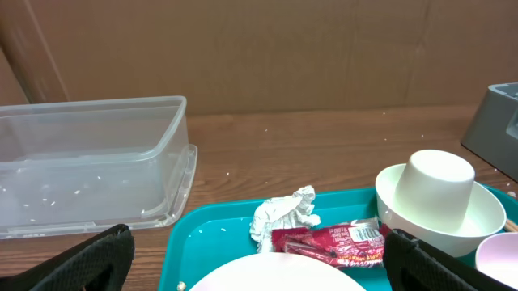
[request] Fingertips: closer than 300 millimetres to the cup located at (434,186)?
[reply] yes
[request] The red wrapper located at (344,245), left of the hand or right of it?
[reply] right
[request] What's the left-right and up-down distance between where the gripper is pointing and the pink bowl located at (497,251), in mm? Spell it out.
[reply] two hundred two millimetres to the right, one hundred five millimetres down
[request] Along the tool's pointing axis, how far past the tip is the pink bowl located at (497,251), in mm? Spell it out.
[reply] eighty-nine millimetres
[request] As the gripper's camera sees it, which way, up or down, to aim at the red wrapper located at (344,245)?
[reply] down
